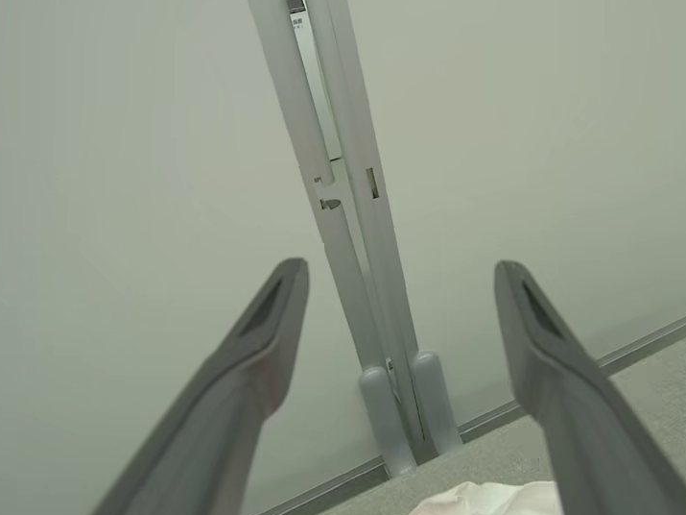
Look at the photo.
> Which is the closer of the two, point (679,42) or point (75,92)?
Point (75,92)
> In terms of distance from the camera, does point (626,188) exceed point (192,36)? True or false?
True
> Next: depth of point (550,236) minus depth of point (520,105).
0.079 m
> Estimate how far from the lens point (596,414) is.
0.065 m
> Can you estimate how far point (679,42) is from point (192,36)?
0.536 m
